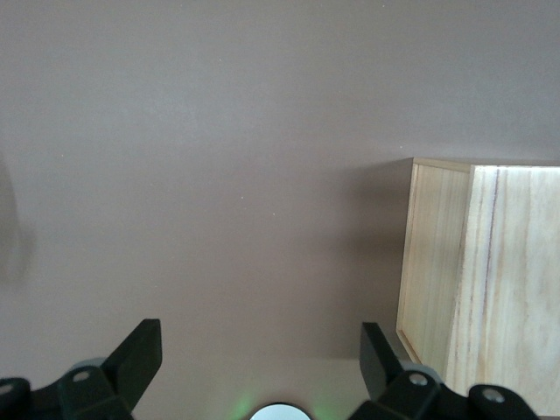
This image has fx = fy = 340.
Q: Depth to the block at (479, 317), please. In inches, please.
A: 17.2 inches
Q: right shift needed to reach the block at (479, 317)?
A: yes
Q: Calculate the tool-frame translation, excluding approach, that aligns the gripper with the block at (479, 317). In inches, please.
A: right 10.5 inches and down 3.8 inches
